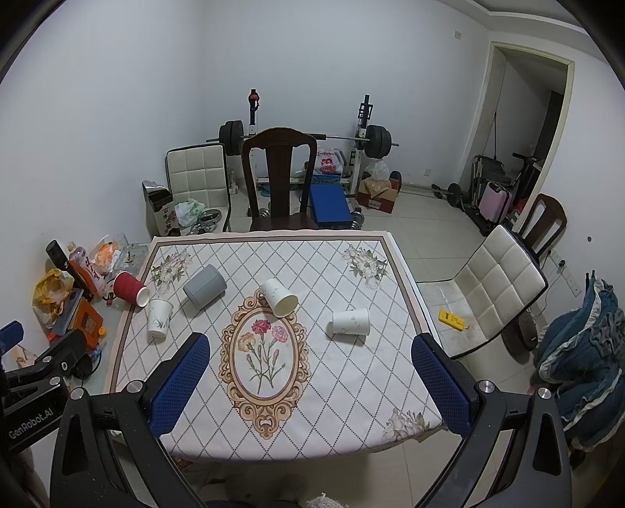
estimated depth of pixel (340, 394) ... 47.9 centimeters
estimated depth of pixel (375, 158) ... 199.6 centimeters
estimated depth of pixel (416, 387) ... 48.8 centimeters
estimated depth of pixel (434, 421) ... 42.3 centimeters
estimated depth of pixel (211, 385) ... 46.5 centimeters
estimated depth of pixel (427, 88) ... 177.7 centimeters
